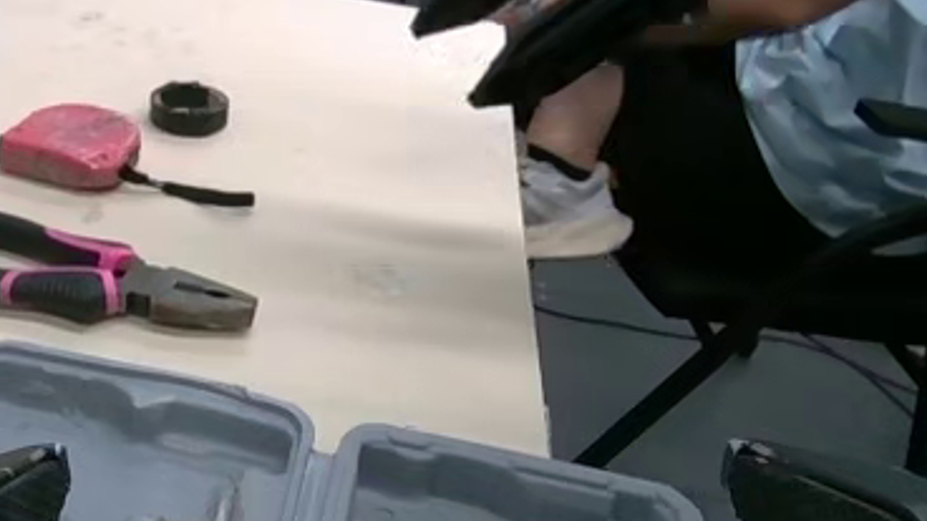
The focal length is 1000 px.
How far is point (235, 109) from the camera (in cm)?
56.0
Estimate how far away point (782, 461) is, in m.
0.095
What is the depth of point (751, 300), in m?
1.161
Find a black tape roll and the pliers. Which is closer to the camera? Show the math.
Black tape roll: at (187, 109), depth ≈ 52.3 cm
Pliers: at (91, 280), depth ≈ 38.0 cm
Comparison: 38.0 < 52.3
Answer: pliers
